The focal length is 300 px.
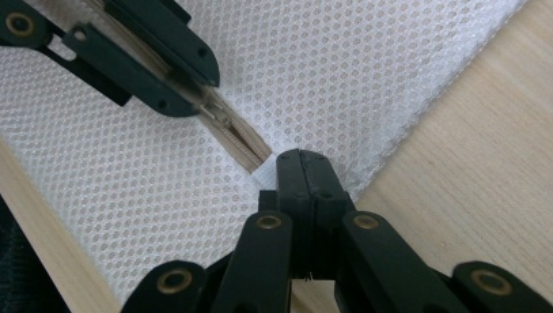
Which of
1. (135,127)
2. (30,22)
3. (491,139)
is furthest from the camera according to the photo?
(135,127)

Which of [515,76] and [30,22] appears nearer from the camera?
[30,22]

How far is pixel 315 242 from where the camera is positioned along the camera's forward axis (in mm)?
73

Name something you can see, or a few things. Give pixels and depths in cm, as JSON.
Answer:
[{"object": "zipper", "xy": [238, 140], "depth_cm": 11.9}]

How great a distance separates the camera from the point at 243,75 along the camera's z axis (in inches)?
4.78

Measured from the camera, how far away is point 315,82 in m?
0.118

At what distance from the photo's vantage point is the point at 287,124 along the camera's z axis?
117mm

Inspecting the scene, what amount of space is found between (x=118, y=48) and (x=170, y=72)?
0.072 feet

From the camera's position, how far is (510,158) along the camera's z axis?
4.09 inches

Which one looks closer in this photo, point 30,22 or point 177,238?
point 30,22

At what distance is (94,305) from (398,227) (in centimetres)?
12.6

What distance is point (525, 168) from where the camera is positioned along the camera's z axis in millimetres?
103

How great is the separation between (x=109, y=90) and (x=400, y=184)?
10.4cm

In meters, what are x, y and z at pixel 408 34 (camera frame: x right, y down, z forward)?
(0.050, -0.047, 0.113)

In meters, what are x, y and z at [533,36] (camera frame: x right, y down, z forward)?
(0.093, -0.044, 0.108)

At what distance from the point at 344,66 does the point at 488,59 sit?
0.052m

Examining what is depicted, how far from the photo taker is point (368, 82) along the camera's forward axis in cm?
11.5

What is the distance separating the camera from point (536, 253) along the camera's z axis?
0.325 feet
